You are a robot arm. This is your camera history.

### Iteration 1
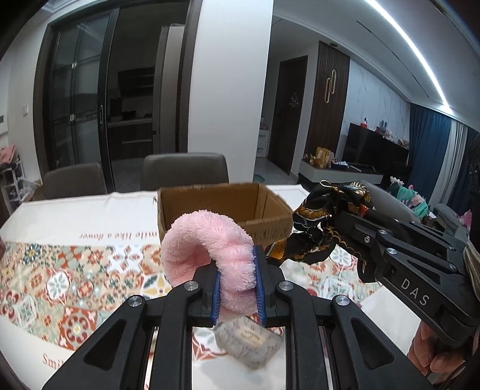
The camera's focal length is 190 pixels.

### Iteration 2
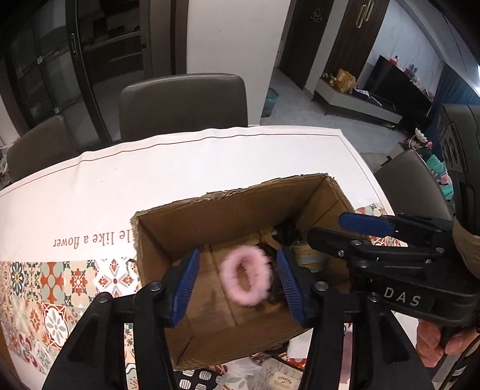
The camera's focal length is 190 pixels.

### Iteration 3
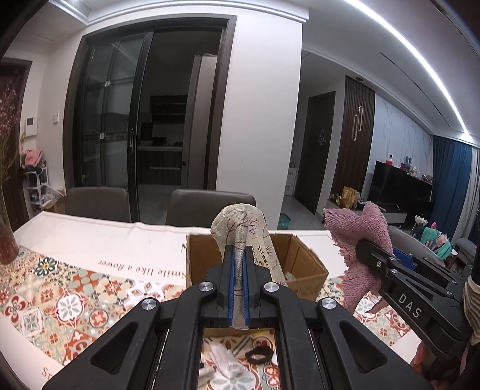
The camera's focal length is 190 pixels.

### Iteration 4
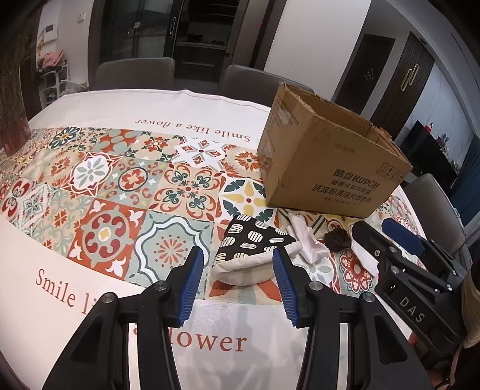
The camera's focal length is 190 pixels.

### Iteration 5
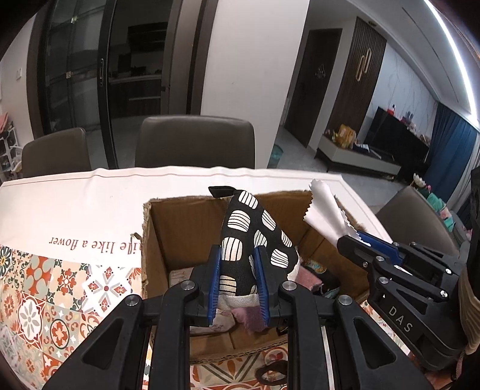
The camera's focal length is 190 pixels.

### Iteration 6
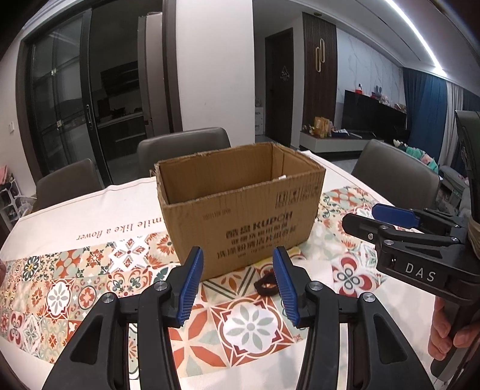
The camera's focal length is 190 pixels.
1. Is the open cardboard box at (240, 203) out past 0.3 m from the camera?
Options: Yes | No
No
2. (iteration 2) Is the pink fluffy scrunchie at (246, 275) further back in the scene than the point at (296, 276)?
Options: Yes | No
Yes
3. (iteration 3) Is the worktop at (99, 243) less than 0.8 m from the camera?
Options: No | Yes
Yes
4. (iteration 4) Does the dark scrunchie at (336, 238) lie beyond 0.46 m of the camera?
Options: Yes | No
No
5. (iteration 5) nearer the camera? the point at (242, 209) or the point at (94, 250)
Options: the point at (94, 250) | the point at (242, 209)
the point at (242, 209)
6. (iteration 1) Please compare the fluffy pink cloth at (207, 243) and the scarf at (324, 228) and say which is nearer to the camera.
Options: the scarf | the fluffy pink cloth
the fluffy pink cloth
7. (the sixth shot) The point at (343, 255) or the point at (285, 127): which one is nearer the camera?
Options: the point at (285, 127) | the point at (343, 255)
the point at (343, 255)
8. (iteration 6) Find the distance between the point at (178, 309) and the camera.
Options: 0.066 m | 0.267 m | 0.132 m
0.066 m
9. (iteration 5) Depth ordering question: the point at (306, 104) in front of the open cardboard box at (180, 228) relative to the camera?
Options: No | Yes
No
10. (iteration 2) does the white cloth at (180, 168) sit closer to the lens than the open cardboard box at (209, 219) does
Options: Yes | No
No
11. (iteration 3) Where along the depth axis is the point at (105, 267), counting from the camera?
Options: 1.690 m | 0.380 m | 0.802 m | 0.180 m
0.380 m
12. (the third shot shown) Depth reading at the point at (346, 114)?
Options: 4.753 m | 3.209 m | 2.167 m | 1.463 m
2.167 m
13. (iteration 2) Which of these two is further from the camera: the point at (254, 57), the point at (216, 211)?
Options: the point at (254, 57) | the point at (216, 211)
the point at (254, 57)
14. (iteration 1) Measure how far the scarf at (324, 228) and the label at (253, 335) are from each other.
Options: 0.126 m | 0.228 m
0.228 m
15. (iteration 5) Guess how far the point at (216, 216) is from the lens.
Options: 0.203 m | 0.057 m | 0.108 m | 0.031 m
0.203 m
